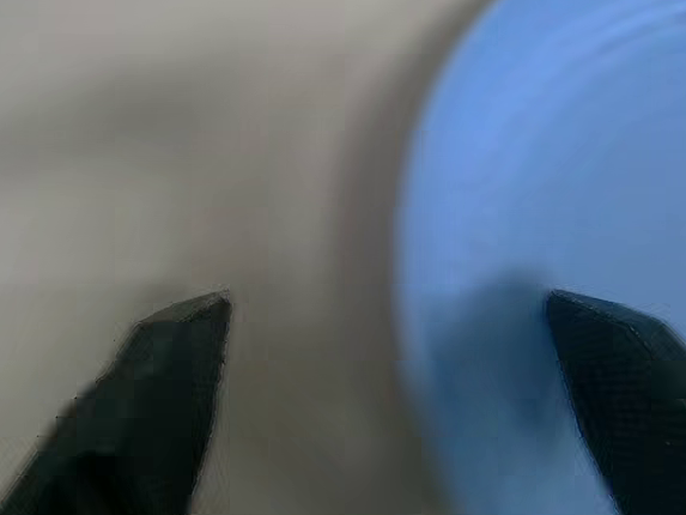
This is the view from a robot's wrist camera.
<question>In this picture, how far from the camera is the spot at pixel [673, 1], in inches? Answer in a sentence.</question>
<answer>The spot at pixel [673, 1] appears at a camera distance of 4.8 inches.</answer>
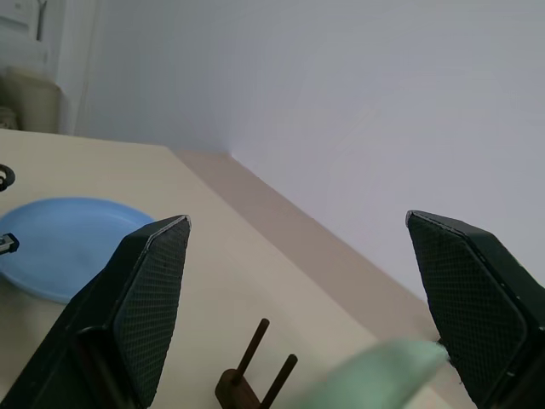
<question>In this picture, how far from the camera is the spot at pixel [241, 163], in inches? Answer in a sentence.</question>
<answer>The spot at pixel [241, 163] appears at a camera distance of 36.1 inches.</answer>
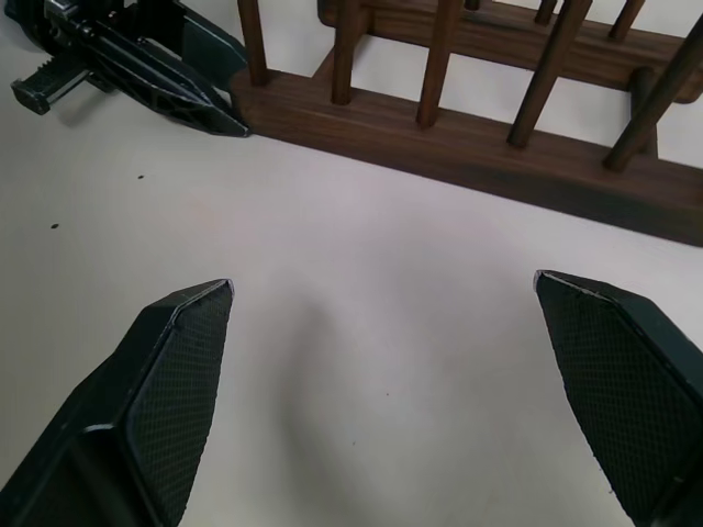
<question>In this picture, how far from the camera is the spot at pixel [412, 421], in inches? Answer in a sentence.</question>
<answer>The spot at pixel [412, 421] appears at a camera distance of 5.1 inches.</answer>
